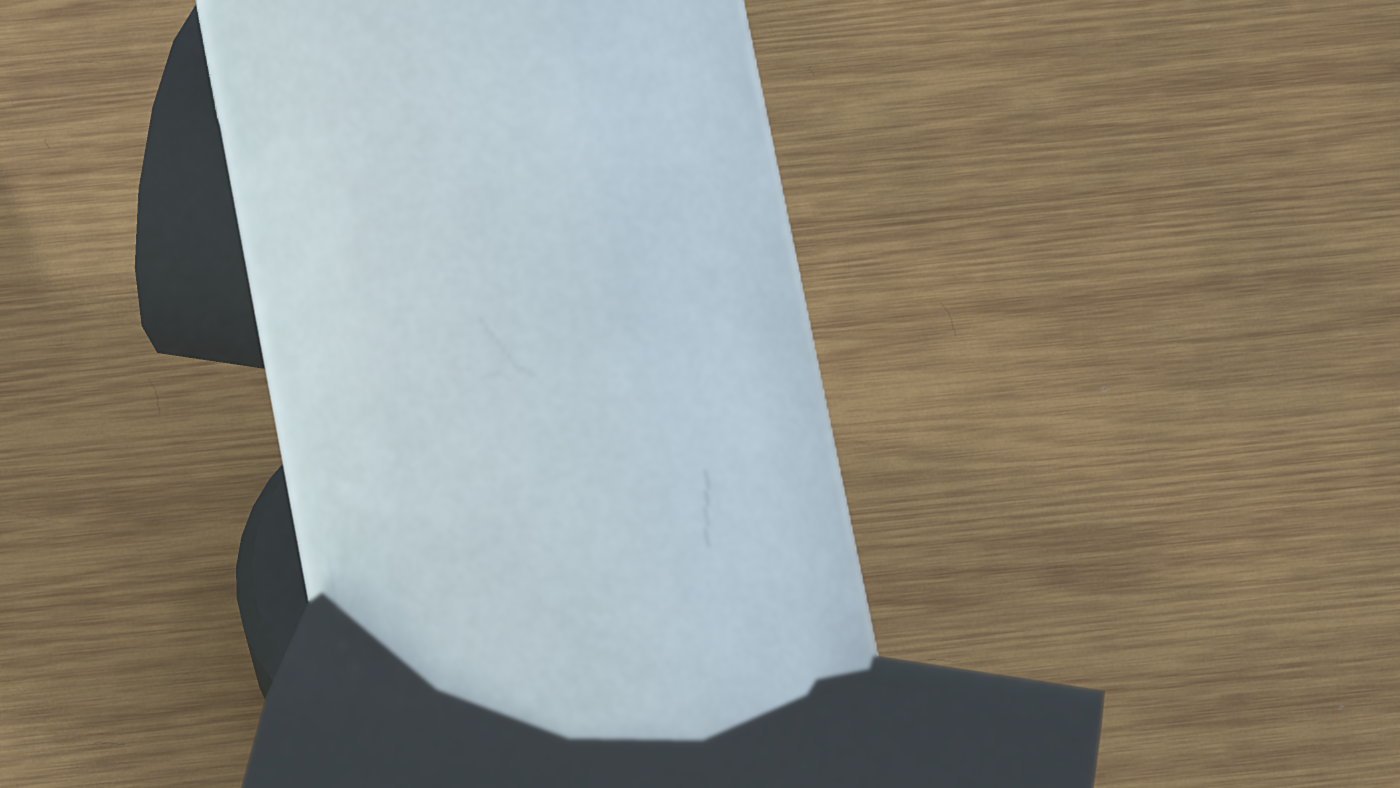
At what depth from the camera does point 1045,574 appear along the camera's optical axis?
897mm

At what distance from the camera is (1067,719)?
358 millimetres

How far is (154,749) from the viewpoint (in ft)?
2.893

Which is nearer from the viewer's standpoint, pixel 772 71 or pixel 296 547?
pixel 296 547

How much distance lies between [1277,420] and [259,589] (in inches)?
9.07

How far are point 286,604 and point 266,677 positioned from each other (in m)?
0.016

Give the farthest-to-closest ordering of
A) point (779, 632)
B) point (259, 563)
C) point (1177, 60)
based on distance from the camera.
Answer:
point (1177, 60), point (259, 563), point (779, 632)

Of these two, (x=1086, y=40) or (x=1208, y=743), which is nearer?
(x=1208, y=743)

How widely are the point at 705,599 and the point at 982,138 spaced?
609mm

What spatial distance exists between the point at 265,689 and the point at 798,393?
0.513 meters

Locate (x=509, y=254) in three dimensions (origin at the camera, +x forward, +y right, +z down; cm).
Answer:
(35.8, -1.7, -1.2)

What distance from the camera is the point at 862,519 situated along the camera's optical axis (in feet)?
2.971

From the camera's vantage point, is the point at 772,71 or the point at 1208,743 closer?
the point at 1208,743

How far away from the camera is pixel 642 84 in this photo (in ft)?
1.197

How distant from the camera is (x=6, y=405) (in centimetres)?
92.7

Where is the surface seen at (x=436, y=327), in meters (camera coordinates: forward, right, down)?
(0.359, -0.023, -0.006)

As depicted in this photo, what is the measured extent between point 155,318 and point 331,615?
377mm

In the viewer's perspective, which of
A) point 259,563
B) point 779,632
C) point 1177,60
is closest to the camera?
point 779,632

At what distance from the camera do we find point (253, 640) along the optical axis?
85.9 cm

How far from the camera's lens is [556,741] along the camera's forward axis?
35.1 centimetres

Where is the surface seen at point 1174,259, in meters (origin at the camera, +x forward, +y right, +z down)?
(0.938, 0.108, -0.031)

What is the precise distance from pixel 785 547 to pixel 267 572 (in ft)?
1.678

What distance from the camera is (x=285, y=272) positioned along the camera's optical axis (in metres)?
0.369
